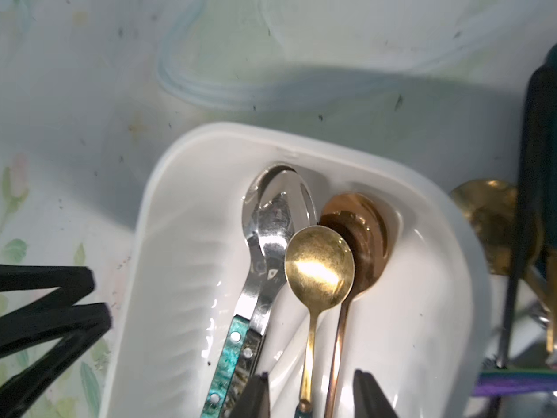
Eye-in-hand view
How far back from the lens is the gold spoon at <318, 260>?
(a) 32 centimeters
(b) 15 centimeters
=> b
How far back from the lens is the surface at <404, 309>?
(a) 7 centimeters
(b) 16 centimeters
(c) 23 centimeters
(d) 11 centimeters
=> b
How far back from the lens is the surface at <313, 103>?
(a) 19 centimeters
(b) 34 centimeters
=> a
